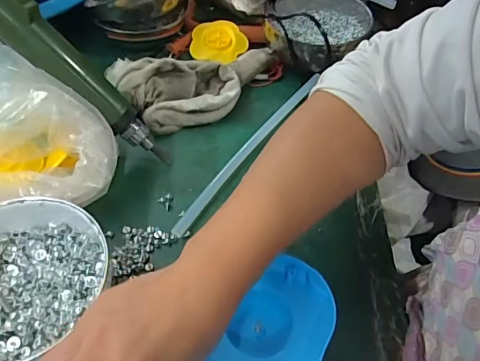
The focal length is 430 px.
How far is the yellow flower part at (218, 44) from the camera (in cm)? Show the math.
Edge pixels: (190, 43), (249, 43)
Real span: about 8.2 cm
Span in the image = 249 - 190 = 59 px
Distance from the camera = focal length * real span / span in the image = 430 * 8.2 / 59 = 59.8 cm
